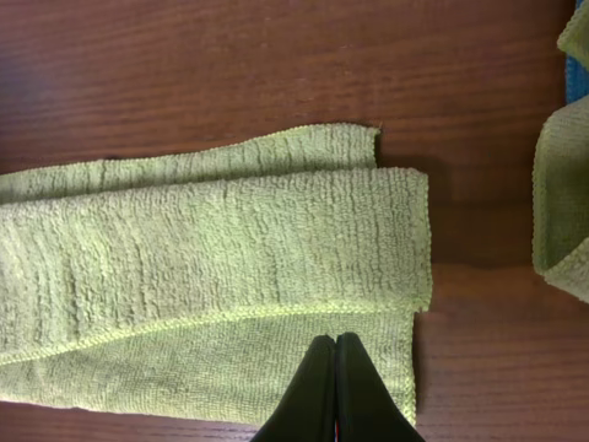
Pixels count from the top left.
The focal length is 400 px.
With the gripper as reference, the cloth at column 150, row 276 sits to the left.
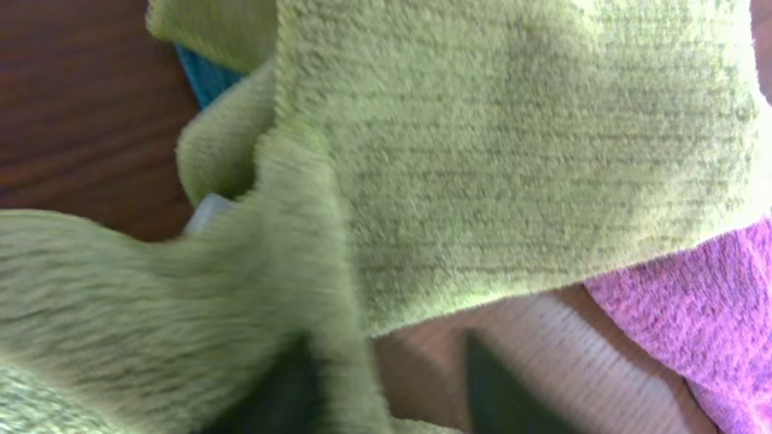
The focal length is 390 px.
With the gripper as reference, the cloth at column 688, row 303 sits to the right.
